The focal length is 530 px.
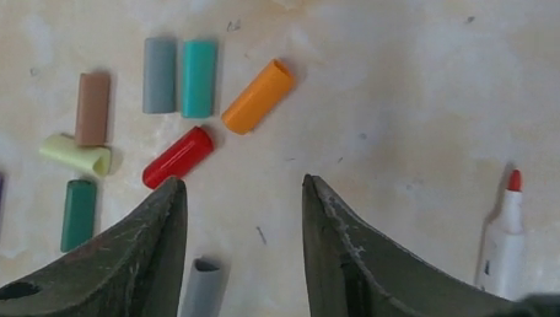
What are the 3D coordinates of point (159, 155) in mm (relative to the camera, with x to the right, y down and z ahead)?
(-51, -2, 223)

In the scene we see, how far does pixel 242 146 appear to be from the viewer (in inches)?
8.32

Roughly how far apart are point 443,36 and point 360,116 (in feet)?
0.132

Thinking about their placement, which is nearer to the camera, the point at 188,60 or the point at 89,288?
the point at 89,288

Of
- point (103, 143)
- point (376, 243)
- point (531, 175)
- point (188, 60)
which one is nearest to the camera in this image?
point (376, 243)

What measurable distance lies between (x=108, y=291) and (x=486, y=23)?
15.5cm

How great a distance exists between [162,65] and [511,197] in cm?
13.6

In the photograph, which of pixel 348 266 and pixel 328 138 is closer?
pixel 348 266

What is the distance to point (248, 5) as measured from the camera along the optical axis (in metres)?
0.203

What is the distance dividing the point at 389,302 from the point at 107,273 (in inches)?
1.66

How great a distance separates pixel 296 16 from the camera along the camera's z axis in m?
0.198

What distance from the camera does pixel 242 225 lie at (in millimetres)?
215

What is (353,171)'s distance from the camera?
0.199 metres

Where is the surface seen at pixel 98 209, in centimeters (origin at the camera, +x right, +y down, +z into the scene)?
(-8.0, 2.2, 23.5)

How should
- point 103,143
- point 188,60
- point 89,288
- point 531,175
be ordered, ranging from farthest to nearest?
point 103,143 > point 188,60 > point 531,175 > point 89,288

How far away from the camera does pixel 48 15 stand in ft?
0.758

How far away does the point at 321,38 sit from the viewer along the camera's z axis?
19.7 cm

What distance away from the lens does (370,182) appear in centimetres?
19.8

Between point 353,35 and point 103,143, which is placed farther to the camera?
point 103,143

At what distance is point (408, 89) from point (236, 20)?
0.071 m

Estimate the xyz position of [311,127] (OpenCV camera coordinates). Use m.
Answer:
(0.012, -0.012, 0.202)

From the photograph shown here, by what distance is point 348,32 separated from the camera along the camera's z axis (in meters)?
0.193

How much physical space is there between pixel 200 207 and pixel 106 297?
0.489 ft
